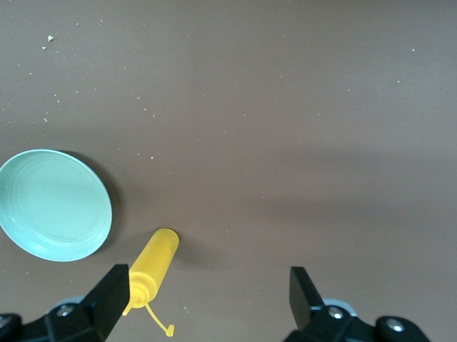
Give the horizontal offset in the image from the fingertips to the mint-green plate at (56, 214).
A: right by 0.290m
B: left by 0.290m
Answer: B
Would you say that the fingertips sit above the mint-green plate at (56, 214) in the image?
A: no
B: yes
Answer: A
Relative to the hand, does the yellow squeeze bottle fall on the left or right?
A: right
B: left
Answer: B
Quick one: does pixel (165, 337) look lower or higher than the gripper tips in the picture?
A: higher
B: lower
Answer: B
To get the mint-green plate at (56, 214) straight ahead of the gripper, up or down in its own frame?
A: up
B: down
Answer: B
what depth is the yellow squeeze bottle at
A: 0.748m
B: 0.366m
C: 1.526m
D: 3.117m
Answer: B
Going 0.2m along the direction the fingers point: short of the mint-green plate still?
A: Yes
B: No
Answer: A
